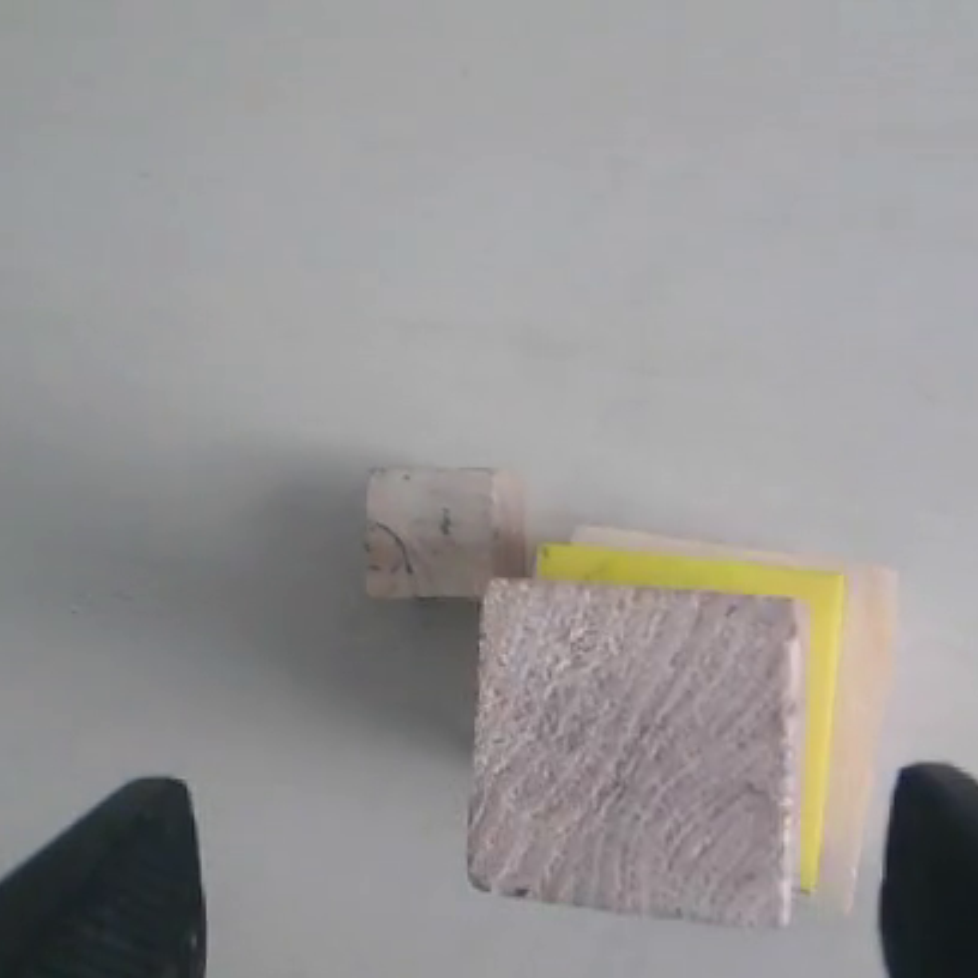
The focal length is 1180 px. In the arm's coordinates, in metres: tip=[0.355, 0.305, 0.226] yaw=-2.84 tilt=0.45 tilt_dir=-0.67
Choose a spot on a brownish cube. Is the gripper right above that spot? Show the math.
Brownish cube: pixel (643, 749)
Where the gripper would land: (634, 756)
Error right in the picture ≈ 0.002 m
Error up in the picture ≈ 0.002 m
Picture right, in the arm's axes = (cos(yaw), sin(yaw)) = (cos(-2.84), sin(-2.84)) = (-0.955, -0.297)
Picture up, in the arm's axes = (-sin(yaw), cos(yaw)) = (0.297, -0.955)
Move = error right × picture right + error up × picture up = 0.002 × (-0.955, -0.297) + 0.002 × (0.297, -0.955) = (-0.001, -0.003) m
New position = tip + move = (0.355, 0.305) + (-0.001, -0.003) = (0.354, 0.302) m
Length of the move = √((-0.001)² + (-0.003)²) = 0.003 m
Lined up (within 0.02 m)? 0.003 < 0.02, so yes
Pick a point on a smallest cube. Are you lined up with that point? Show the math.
Smallest cube: pixel (442, 528)
Where the gripper would land: (634, 756)
Error right in the picture ≈ -0.083 m
Error up in the picture ≈ 0.035 m
Picture right, in the arm's axes = (cos(yaw), sin(yaw)) = (cos(-2.84), sin(-2.84)) = (-0.955, -0.297)
Picture up, in the arm's axes = (-sin(yaw), cos(yaw)) = (0.297, -0.955)
Move = error right × picture right + error up × picture up = -0.083 × (-0.955, -0.297) + 0.035 × (0.297, -0.955) = (0.090, -0.009) m
New position = tip + move = (0.355, 0.305) + (0.090, -0.009) = (0.445, 0.296) m
Length of the move = √(0.090² + (-0.009)²) = 0.090 m
Lined up (within 0.02 m)? 0.090 ≥ 0.02, so no
